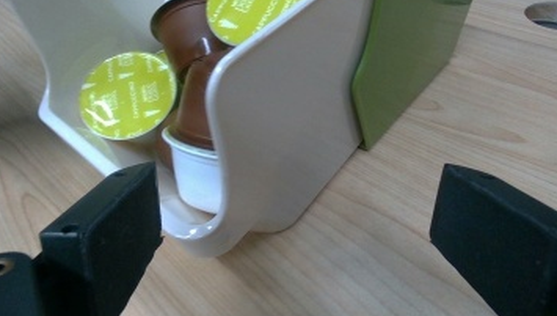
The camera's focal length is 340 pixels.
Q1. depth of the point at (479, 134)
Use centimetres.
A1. Its depth is about 21.4 cm.

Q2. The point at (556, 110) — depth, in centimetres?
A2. 22.4 cm or so.

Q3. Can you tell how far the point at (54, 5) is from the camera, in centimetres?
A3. 15.9 cm from the camera.

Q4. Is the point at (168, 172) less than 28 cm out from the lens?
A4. Yes.

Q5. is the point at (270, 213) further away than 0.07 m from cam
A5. Yes.

